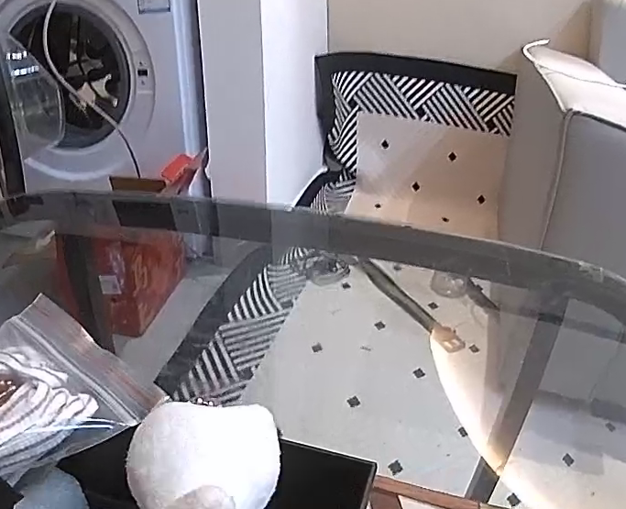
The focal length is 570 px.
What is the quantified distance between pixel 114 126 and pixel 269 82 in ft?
1.121

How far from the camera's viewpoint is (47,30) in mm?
1063

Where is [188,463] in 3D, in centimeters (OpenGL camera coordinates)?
(-2.7, -4.6, -11.5)

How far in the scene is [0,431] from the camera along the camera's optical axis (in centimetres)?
14.1

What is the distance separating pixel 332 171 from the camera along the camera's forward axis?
1.623m

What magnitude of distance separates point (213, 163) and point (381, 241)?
0.763m

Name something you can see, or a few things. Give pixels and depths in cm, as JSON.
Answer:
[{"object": "washing machine", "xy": [93, 27], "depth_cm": 104.3}, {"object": "black box", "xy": [325, 505], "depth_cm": 17.8}]

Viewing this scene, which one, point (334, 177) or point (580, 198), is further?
point (334, 177)

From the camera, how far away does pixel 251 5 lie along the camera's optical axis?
100.0 centimetres

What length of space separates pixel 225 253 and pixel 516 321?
0.251 meters

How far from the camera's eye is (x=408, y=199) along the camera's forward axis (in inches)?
65.10

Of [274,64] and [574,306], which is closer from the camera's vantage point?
[574,306]

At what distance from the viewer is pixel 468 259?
48.2 cm

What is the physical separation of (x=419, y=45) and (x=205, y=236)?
1.173 metres

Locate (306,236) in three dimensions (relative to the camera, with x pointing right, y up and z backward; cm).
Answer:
(-0.5, 1.6, -50.4)

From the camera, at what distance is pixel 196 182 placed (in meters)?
1.162

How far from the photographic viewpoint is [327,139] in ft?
5.283
